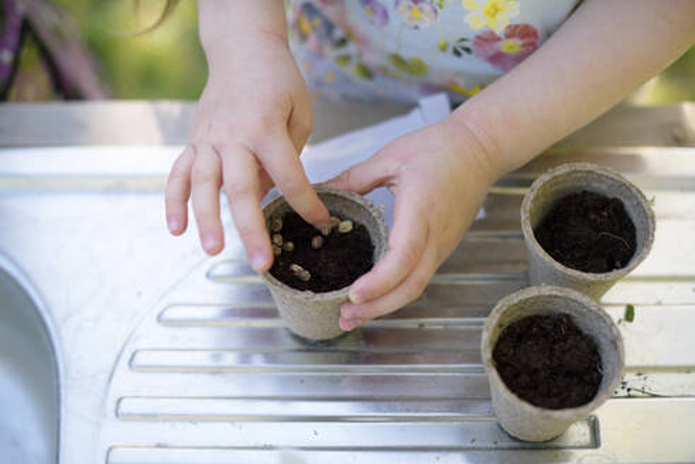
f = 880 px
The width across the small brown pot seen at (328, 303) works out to seven centimetres.
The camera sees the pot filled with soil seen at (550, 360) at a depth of forty centimetres.
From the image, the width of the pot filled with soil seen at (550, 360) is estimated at six centimetres.
